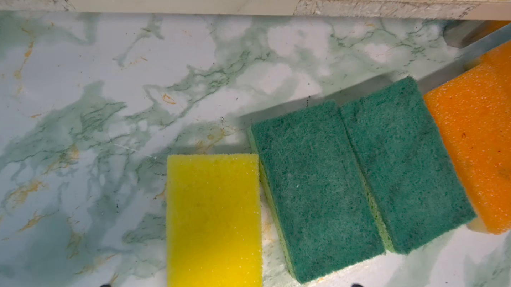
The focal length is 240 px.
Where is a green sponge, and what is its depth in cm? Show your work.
Position in the image: (422, 205)
Edge pixels: (366, 182), (445, 148)
Apparent span = √((445 - 366)² + (182 - 148)²) = 86 px
Actual span ≈ 7.0 cm
Depth = focal length · actual span / apparent span = 240 · 7.0 / 86 = 19.5 cm
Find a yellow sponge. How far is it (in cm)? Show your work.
Position in the image: (213, 183)
Edge pixels: (167, 243), (261, 241)
Apparent span = √((261 - 167)² + (243 - 241)²) = 94 px
Actual span ≈ 6.7 cm
Depth = focal length · actual span / apparent span = 240 · 6.7 / 94 = 17.1 cm
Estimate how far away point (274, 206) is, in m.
0.18
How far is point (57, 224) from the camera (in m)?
0.18
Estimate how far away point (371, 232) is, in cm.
17.9
